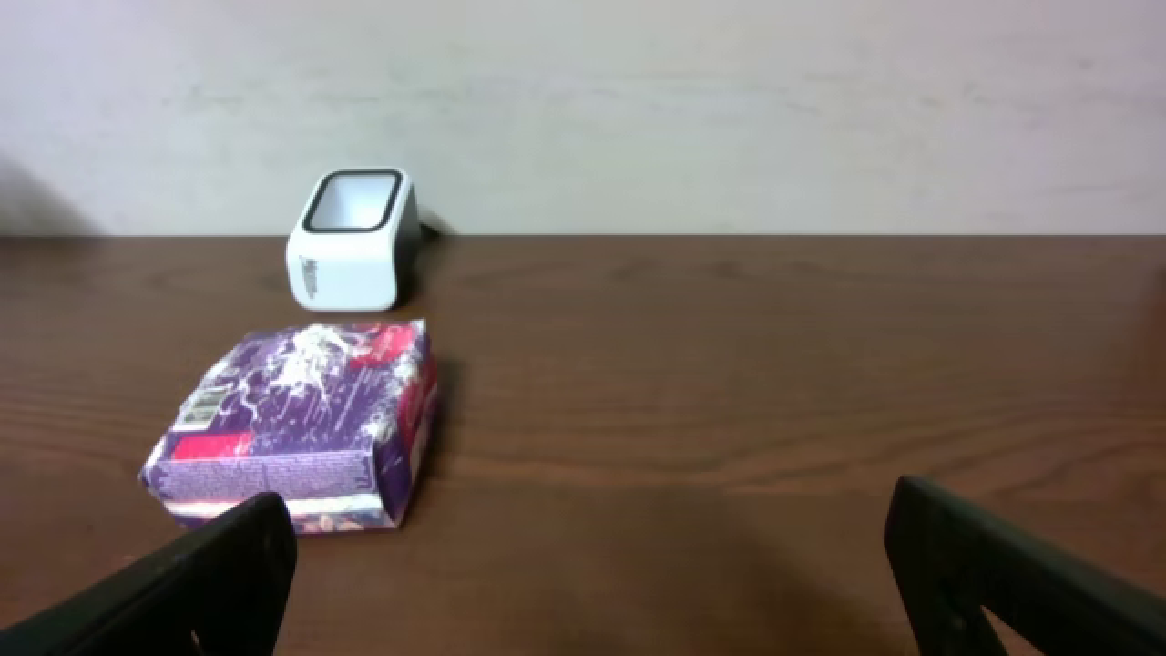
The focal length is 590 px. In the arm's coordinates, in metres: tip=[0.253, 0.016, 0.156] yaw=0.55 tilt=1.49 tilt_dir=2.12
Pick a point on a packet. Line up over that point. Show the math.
Packet: pixel (299, 429)
Spot straight below the gripper: below the picture
Gap right in the picture ~ -0.135 m
Gap up in the picture ~ 0.151 m
Picture right, in the arm's axes = (cos(yaw), sin(yaw)) = (cos(0.55), sin(0.55)) = (0.853, 0.523)
Picture up, in the arm's axes = (-sin(yaw), cos(yaw)) = (-0.523, 0.853)
Move = gap right * picture right + gap up * picture up = -0.135 * (0.853, 0.523) + 0.151 * (-0.523, 0.853) = (-0.194, 0.058) m
Goal = tip + move = (0.253, 0.016) + (-0.194, 0.058) = (0.059, 0.074) m
Length of the move = sqrt((-0.194)**2 + 0.058**2) = 0.202 m
Already lined up (within 0.02 m)? 0.202 >= 0.02, so no
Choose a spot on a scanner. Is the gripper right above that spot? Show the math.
Scanner: pixel (352, 237)
Spot straight below the gripper: below the picture
Gap right in the picture ~ -0.181 m
Gap up in the picture ~ 0.367 m
Picture right, in the arm's axes = (cos(yaw), sin(yaw)) = (cos(0.55), sin(0.55)) = (0.853, 0.523)
Picture up, in the arm's axes = (-sin(yaw), cos(yaw)) = (-0.523, 0.853)
Move = gap right * picture right + gap up * picture up = -0.181 * (0.853, 0.523) + 0.367 * (-0.523, 0.853) = (-0.346, 0.218) m
Goal = tip + move = (0.253, 0.016) + (-0.346, 0.218) = (-0.093, 0.234) m
Length of the move = sqrt((-0.346)**2 + 0.218**2) = 0.409 m
Lined up (within 0.02 m)? 0.409 >= 0.02, so no
